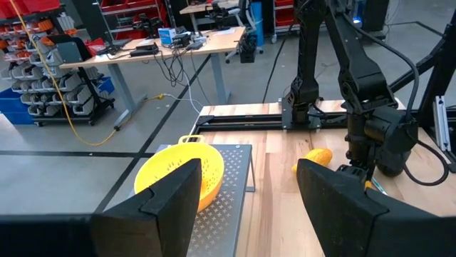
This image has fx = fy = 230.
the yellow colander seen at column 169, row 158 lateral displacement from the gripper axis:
left: 12.7 cm
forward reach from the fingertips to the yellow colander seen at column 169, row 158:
30.3 cm
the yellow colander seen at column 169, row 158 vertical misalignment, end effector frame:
down: 14.6 cm
